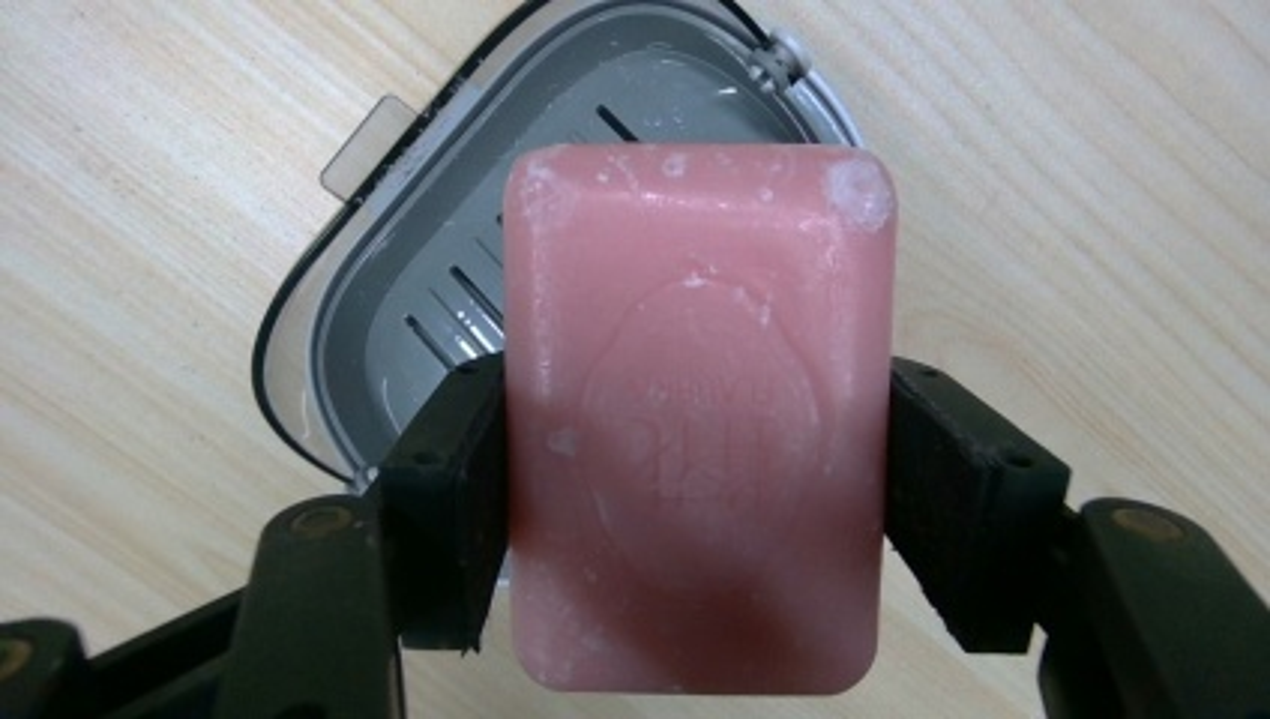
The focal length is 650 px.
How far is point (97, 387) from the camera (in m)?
0.191
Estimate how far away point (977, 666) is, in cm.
20.9
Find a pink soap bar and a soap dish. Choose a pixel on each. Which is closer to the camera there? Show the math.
Pink soap bar: at (702, 253), depth ≈ 7.9 cm
Soap dish: at (663, 70), depth ≈ 14.3 cm
Comparison: 7.9 < 14.3
Closer to the camera: pink soap bar
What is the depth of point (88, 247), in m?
0.181
